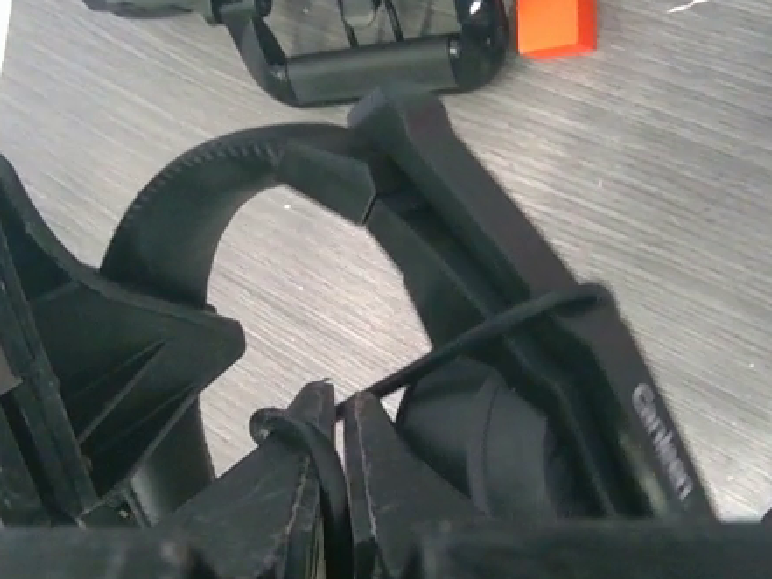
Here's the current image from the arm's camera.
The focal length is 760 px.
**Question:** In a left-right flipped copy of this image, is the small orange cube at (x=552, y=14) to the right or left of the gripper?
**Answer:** Left

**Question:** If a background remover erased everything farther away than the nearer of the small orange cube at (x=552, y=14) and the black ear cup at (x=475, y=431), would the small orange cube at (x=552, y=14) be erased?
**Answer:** Yes

